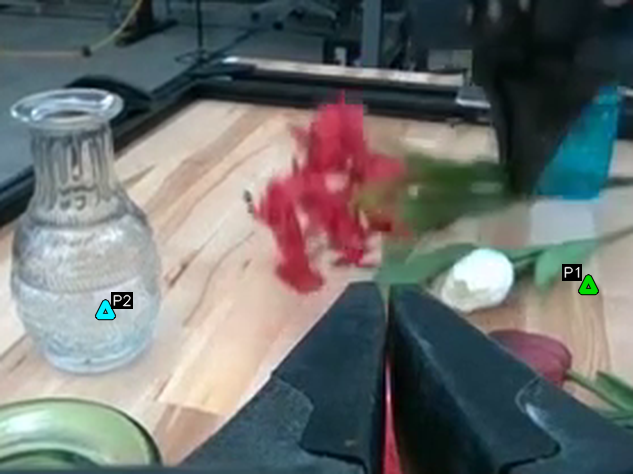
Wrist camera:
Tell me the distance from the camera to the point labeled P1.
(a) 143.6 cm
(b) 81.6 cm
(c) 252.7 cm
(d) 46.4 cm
(d) 46.4 cm
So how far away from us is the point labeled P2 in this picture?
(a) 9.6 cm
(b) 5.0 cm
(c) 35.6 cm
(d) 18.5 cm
(c) 35.6 cm
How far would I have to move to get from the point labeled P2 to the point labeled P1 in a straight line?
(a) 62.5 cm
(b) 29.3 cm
(b) 29.3 cm
